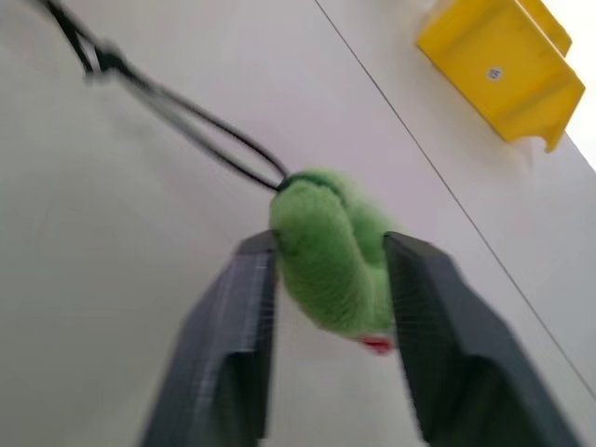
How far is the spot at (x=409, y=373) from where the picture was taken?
0.081 m
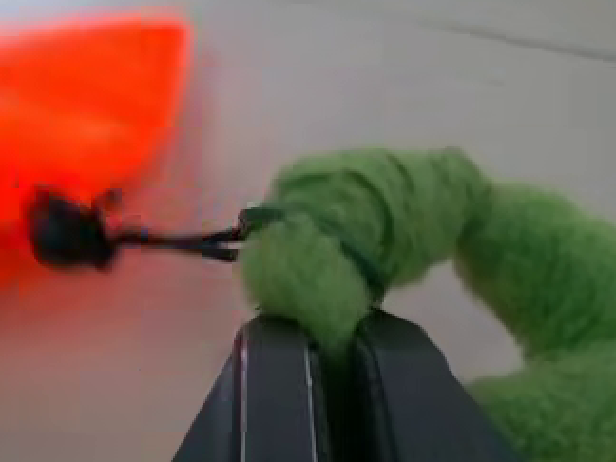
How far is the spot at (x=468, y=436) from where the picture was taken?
0.067 m
